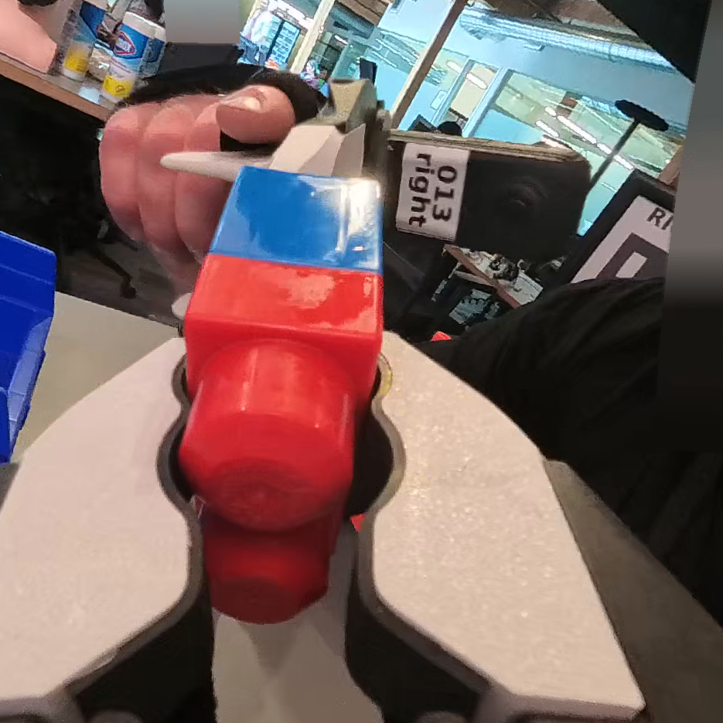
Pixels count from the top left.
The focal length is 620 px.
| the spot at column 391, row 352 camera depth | 4.7 in |
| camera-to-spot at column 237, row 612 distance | 4.3 in |
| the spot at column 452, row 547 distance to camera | 3.1 in |
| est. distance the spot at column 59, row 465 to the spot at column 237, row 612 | 1.8 in |
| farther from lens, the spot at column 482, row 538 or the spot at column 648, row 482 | the spot at column 648, row 482 |
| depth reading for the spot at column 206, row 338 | 3.8 in |
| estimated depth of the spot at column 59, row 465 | 3.4 in |
